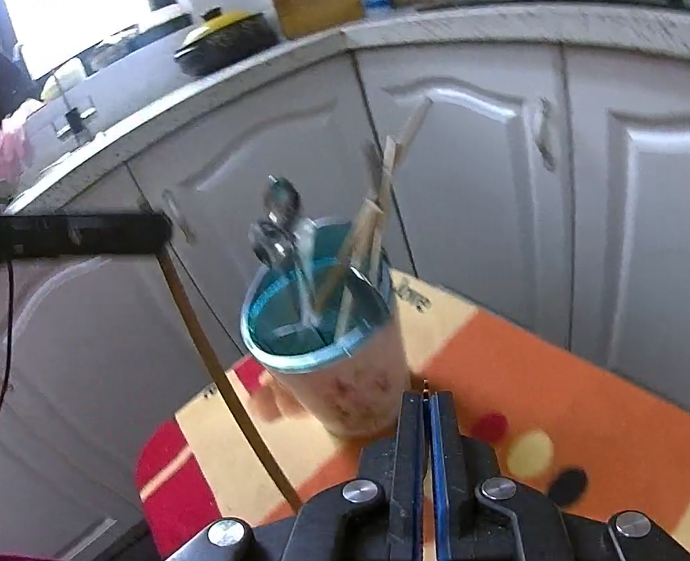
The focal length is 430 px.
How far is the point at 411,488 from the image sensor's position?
7.9 cm

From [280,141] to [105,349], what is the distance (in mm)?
503

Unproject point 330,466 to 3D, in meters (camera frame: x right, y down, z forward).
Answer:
(-0.016, 0.156, 0.337)

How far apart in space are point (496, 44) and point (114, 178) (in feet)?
1.997

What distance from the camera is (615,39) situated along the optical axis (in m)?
0.336

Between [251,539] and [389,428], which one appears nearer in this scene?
[251,539]

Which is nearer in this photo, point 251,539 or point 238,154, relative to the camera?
point 251,539

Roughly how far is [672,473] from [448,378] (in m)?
0.211

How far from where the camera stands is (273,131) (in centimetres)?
74.8

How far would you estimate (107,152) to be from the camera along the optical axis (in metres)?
0.577

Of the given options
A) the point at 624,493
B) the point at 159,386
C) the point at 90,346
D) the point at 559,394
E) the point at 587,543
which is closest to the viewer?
the point at 587,543

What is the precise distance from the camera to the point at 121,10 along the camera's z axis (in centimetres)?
96.4

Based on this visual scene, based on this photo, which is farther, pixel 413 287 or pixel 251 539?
pixel 413 287

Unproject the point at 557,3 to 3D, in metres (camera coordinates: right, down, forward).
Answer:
(0.246, -0.351, 0.401)

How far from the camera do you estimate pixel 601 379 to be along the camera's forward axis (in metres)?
0.305

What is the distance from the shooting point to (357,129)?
2.779ft

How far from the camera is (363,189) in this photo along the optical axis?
91.5 centimetres

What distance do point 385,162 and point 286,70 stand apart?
20.60 inches

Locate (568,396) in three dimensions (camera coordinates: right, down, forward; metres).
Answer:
(0.180, 0.095, 0.307)

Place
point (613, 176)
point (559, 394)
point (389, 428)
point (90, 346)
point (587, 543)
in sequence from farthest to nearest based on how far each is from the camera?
point (90, 346)
point (613, 176)
point (389, 428)
point (559, 394)
point (587, 543)

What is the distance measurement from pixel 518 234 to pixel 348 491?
2.276ft

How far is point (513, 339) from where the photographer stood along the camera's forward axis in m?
0.374

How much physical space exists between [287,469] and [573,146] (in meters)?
0.520
